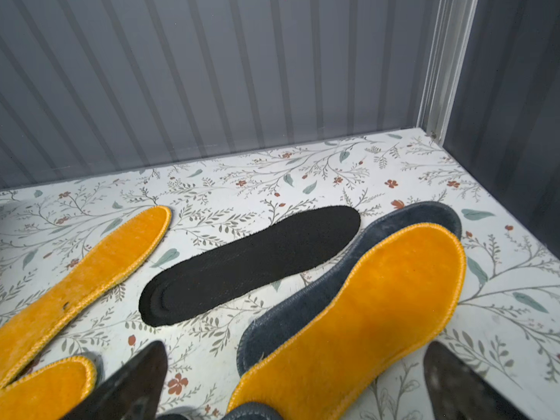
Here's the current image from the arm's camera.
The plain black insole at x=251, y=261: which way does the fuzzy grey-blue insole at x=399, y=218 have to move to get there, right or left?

left

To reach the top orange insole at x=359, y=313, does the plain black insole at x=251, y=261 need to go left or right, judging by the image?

right

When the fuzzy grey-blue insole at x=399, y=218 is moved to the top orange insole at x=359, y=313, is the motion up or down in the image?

down

